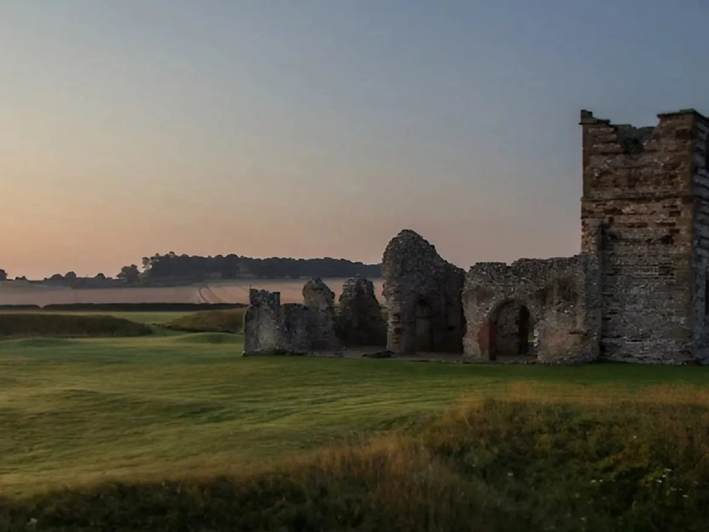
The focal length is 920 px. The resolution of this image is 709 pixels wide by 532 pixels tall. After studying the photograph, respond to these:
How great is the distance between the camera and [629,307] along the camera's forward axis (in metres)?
28.0

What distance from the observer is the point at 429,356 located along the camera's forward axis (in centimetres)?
3113

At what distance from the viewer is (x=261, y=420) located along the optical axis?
60.1 feet

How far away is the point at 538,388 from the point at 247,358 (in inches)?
457

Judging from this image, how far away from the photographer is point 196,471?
13840 millimetres

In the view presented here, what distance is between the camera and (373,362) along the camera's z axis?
28.2 meters

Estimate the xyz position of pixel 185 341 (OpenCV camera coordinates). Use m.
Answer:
(-7.67, 3.41, 41.33)

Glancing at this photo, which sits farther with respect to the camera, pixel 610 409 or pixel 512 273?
pixel 512 273

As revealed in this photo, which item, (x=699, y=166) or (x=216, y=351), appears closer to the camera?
(x=699, y=166)

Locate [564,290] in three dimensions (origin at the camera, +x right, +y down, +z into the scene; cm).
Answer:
(633, 74, 2828)

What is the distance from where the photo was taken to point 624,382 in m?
23.3

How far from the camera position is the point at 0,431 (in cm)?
1753

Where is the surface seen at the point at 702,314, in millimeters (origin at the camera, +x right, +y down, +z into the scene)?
(10243, 1432, 27856)

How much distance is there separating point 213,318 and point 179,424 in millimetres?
43704

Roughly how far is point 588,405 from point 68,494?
10074 millimetres

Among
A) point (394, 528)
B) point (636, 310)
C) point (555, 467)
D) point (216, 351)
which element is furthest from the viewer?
point (216, 351)

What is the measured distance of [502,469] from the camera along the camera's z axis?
15403mm

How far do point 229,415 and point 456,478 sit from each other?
6157mm

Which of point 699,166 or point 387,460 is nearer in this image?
point 387,460

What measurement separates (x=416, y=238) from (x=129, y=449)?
1908 cm

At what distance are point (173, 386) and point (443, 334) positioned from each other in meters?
13.9

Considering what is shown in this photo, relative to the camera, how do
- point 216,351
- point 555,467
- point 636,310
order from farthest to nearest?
point 216,351 > point 636,310 > point 555,467

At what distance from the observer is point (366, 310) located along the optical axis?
37.9 metres
